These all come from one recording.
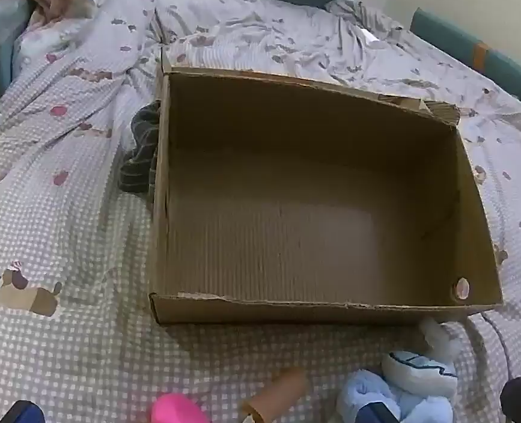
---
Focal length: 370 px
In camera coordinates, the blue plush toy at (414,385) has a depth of twenty-three centimetres.
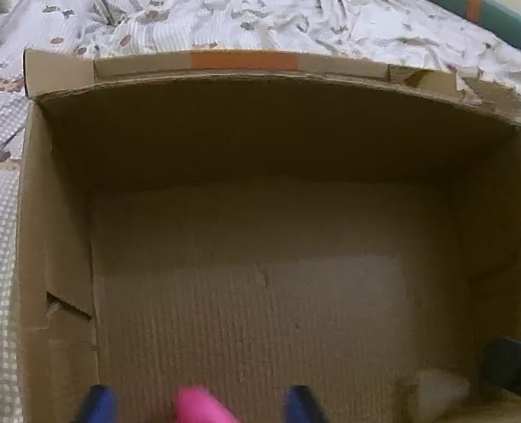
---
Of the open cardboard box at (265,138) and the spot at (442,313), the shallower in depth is the open cardboard box at (265,138).
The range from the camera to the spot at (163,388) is nineteen centimetres.
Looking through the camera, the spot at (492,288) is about twenty-three centimetres away.
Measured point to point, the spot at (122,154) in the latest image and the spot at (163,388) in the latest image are thirteen centimetres apart.
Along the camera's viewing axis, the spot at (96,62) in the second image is twenty-nine centimetres out.
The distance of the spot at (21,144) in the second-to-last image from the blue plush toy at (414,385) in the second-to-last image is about fifty-two centimetres.
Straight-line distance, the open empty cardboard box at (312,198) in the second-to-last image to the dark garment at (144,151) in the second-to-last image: eighteen centimetres.
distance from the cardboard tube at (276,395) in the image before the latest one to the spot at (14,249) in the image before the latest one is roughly twenty-seven centimetres
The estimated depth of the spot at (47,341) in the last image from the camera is twelve centimetres.
